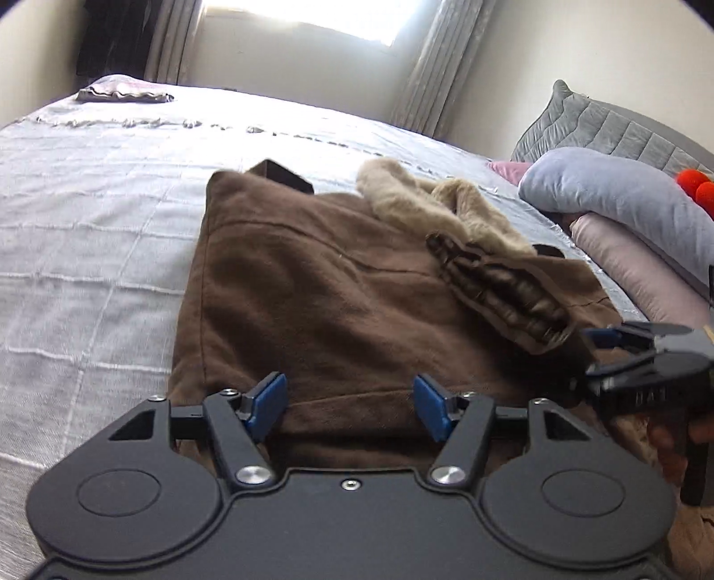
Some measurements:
less depth (the pale grey bedspread at (x=89, y=214) vs the grey quilted cushion at (x=603, y=130)): The pale grey bedspread.
the grey-blue pillow at (x=603, y=192)/the beige fur collar at (x=415, y=201) farther from lens: The grey-blue pillow.
farther from camera (the brown coat at (x=339, y=286) vs the folded cloth at (x=125, y=94)): The folded cloth.
